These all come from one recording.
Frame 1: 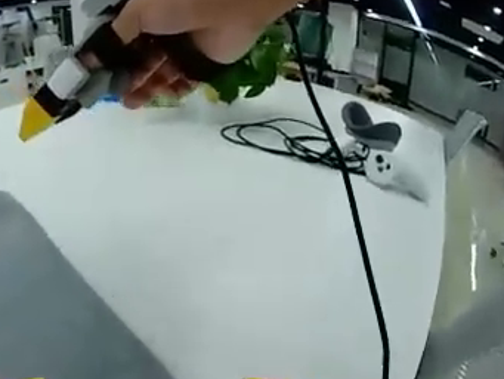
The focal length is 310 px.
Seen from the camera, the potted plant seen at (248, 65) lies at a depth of 61 centimeters.
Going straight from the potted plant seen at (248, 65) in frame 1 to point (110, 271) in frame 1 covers 50 centimeters.
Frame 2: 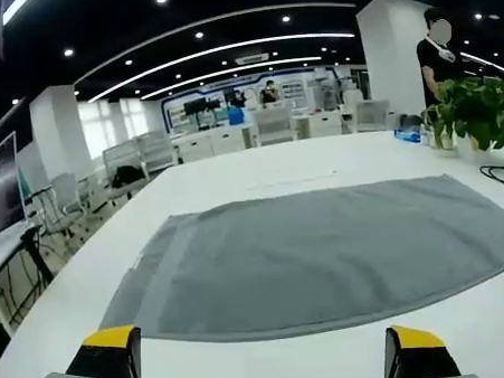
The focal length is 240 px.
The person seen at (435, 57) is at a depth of 109 centimeters.
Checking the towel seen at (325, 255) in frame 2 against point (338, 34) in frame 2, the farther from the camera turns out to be point (338, 34) in frame 2.
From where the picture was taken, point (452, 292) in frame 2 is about 17 centimeters away.
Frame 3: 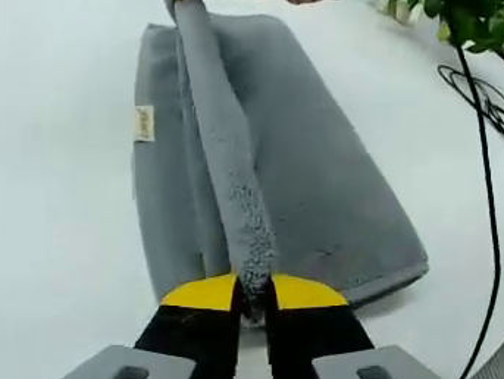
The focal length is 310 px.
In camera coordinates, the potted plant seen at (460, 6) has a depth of 47 centimeters.
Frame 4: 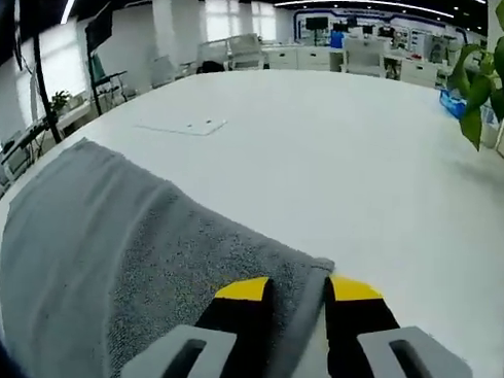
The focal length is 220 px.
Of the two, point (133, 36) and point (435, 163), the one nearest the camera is point (435, 163).
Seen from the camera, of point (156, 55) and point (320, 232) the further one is point (156, 55).
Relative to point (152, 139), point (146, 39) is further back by 332 centimeters.
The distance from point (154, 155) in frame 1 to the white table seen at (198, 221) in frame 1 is 20 centimeters.
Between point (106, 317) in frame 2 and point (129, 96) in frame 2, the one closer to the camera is point (106, 317) in frame 2.
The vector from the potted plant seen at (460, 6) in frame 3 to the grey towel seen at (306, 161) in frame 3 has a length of 59 centimeters.
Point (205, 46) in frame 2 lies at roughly 464 centimeters from the camera.
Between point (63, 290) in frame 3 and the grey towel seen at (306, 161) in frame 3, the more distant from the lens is the grey towel seen at (306, 161) in frame 3.
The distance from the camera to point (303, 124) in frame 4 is 30 centimeters.
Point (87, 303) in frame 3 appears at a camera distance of 15 centimeters.
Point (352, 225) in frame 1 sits 40 centimeters from the camera.
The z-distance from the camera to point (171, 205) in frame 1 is 37 centimeters.
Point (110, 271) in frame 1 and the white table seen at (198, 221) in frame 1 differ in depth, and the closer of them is point (110, 271) in frame 1.
